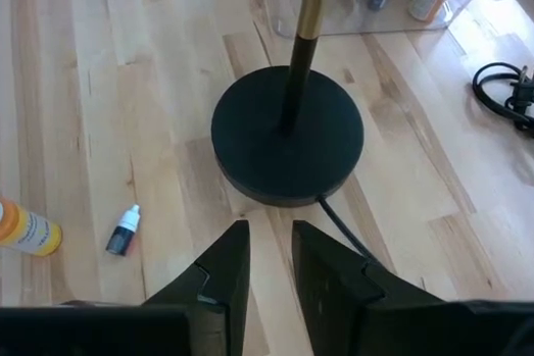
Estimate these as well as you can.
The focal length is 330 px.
From the camera's view, does the orange bottle at (3,224) add to the count of things on the gripper's right side?
A: no
B: yes
Answer:
A
To back off from the small dark vial at (123,234), should the gripper head right or left in the camera's view?
A: left
B: right
Answer:
B
For a grab at the centre of this view, which way would the grab be too far relative to the small dark vial at (123,234), left or right?
A: left
B: right
Answer:
B
Should the camera pan left to bring the orange bottle at (3,224) to the centre of the shot?
A: yes
B: no
Answer:
A
